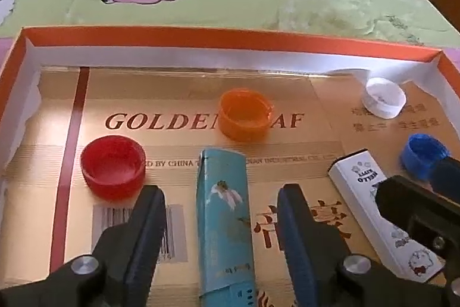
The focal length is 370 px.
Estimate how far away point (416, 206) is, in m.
0.119
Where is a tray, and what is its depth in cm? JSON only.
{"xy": [227, 37], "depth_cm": 21.9}
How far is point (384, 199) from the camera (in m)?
0.135
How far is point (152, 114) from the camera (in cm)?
20.1
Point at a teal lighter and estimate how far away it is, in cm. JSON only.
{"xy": [224, 234], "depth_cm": 14.2}
